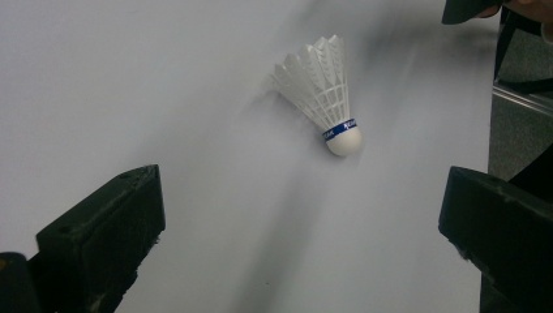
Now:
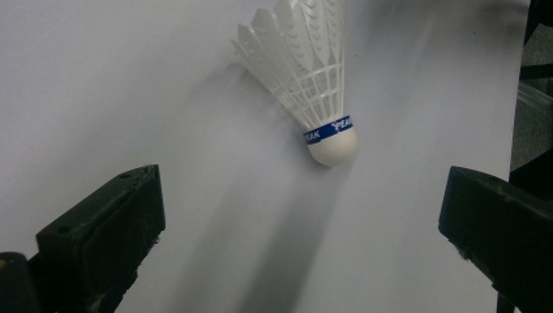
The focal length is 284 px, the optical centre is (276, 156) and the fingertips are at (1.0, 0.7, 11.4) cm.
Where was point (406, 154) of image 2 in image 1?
[401, 148]
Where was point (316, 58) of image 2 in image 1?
[327, 81]
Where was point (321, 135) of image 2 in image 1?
[335, 133]
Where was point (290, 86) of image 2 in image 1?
[310, 101]
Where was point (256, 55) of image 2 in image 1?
[286, 83]
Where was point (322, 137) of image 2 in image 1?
[336, 134]
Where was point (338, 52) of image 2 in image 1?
[342, 77]
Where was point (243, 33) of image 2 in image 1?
[278, 69]
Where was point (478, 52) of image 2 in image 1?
[455, 70]
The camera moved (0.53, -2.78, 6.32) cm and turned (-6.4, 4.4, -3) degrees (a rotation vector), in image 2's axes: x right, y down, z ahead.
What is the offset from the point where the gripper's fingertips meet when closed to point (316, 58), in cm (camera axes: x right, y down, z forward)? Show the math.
In image 1: (327, 81)
Lens distortion: small
With the camera's turn undone = (327, 81) rotated by (6.4, -4.4, 3) degrees = (311, 49)
Disparity in y = 49 - 58 = -9 px, too small to triangulate
Depth by eye ≈ 13.3 cm
Right of the camera = (x - centre x) × depth / focal length = (316 - 276) × 13.3 / 284 = 1.9 cm
Down from the camera = (y - centre y) × depth / focal length = (58 - 156) × 13.3 / 284 = -4.6 cm
Offset = (right, down, depth) - fingertips = (1.9, -4.6, 13.3) - (1.0, 0.7, 11.4) = (0.9, -5.3, 1.9) cm
Between the fingers? no
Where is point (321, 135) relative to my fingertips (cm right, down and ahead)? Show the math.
In image 1: (335, 133)
Lens distortion: small
With the camera's turn undone = (335, 133) rotated by (6.4, -4.4, 3) degrees = (315, 104)
Disparity in y = 104 - 135 = -31 px
Pixels from centre = 104 - 156 = -52 px
Depth = (focal length × move down - pixels from centre × move ahead) / disparity = (284 × (-2.78) - (-52) × 6.32) / (-31) = (-789.52 - (-328.64)) / (-31) = -460.88 / (-31) = 14.9 cm
Right of the camera = (x - centre x) × depth / focal length = (321 - 276) × 14.9 / 284 = 2.4 cm
Down from the camera = (y - centre y) × depth / focal length = (135 - 156) × 14.9 / 284 = -1.1 cm
Offset = (right, down, depth) - fingertips = (2.4, -1.1, 14.9) - (1.0, 0.7, 11.4) = (1.4, -1.8, 3.5) cm
Between the fingers? no
